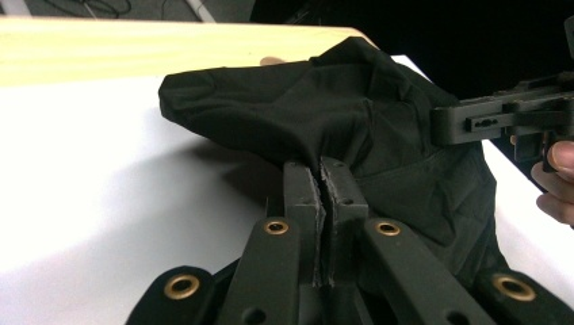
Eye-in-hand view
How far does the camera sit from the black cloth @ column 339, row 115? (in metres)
0.16

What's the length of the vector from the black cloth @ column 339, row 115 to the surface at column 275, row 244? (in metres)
0.10

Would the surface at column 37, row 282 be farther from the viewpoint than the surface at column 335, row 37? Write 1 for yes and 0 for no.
0

